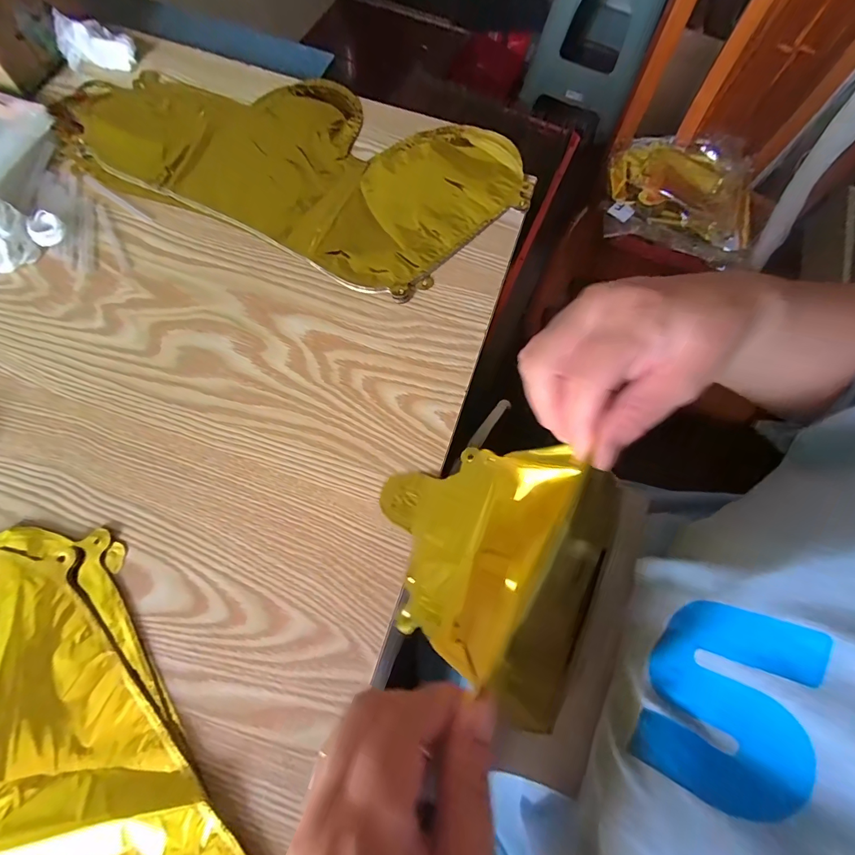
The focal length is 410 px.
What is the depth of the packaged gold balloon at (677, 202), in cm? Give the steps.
Opposite edges: (606, 208), (750, 208)
Real size ≈ 26.0 cm
Size in pixels = 750 − 606 = 144 px
Distance from the camera = focal length × real size ÷ size in pixels = 410 × 26.0 ÷ 144 = 74.0 cm
